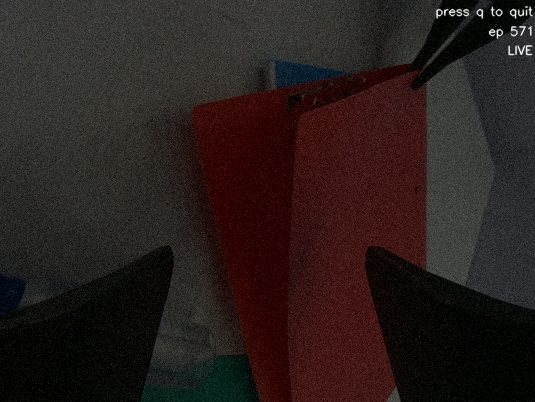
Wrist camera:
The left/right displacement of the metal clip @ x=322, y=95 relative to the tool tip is 3 centimeters to the right.
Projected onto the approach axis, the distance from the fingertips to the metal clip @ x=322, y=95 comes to 10 centimeters.
